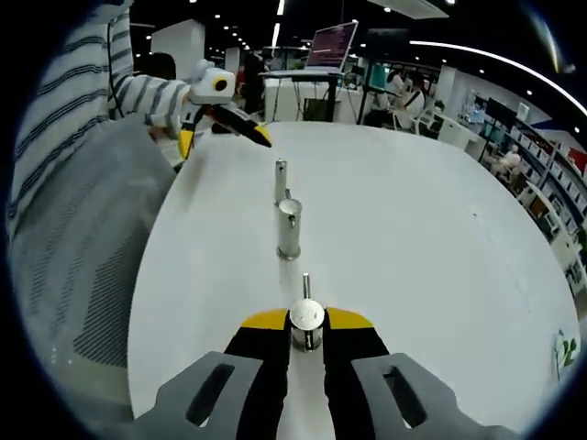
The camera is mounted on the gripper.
1. Is it the spot at [393, 180] or the spot at [152, 161] that's farther from the camera?
The spot at [393, 180].
2. which is deeper the spot at [348, 215] or the spot at [227, 231]
The spot at [348, 215].
3. In this picture, how far from the camera is the spot at [371, 71]?
131.6 cm.
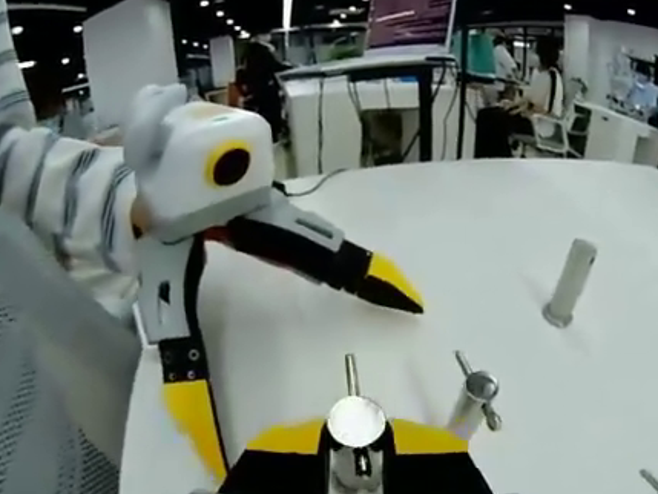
4. Is it the spot at [226, 16] or the spot at [352, 201] that's farther from the camera?
The spot at [226, 16].
5. which is deeper the spot at [158, 55] or the spot at [427, 260]
The spot at [158, 55].
6. In this picture, how far from the camera is the spot at [350, 203]?
38.8 cm.
